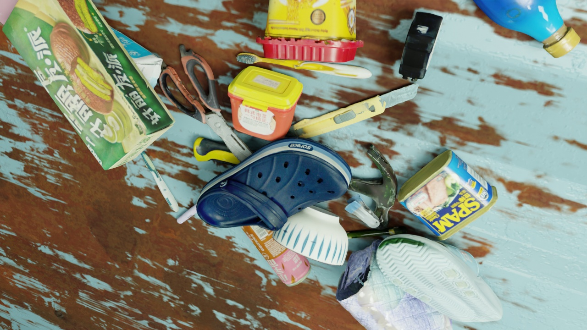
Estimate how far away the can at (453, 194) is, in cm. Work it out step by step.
Edge pixels: (420, 169), (474, 220)
Physical size parallel to the image plane ≈ 10.1 cm
Size in the image = sqrt((474 - 420)^2 + (220 - 169)^2) = 74 px
Focal length ≈ 420 px
Distance from the camera = focal length * physical size / size in the image = 420 * 10.1 / 74 = 57.3 cm
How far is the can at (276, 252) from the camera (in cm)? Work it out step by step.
Edge pixels: (254, 225), (298, 284)
Physical size parallel to the image plane ≈ 12.3 cm
Size in the image = sqrt((298 - 254)^2 + (284 - 225)^2) = 74 px
Distance from the camera = focal length * physical size / size in the image = 420 * 12.3 / 74 = 69.8 cm
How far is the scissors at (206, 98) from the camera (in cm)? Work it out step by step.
Edge pixels: (179, 46), (245, 158)
Physical size parallel to the image plane ≈ 19.4 cm
Size in the image = sqrt((245 - 179)^2 + (158 - 46)^2) = 130 px
Distance from the camera = focal length * physical size / size in the image = 420 * 19.4 / 130 = 62.7 cm
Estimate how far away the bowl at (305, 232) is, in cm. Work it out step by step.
Edge pixels: (274, 231), (345, 260)
Physical size parallel to the image plane ≈ 11.6 cm
Size in the image = sqrt((345 - 274)^2 + (260 - 231)^2) = 77 px
Distance from the camera = focal length * physical size / size in the image = 420 * 11.6 / 77 = 63.3 cm
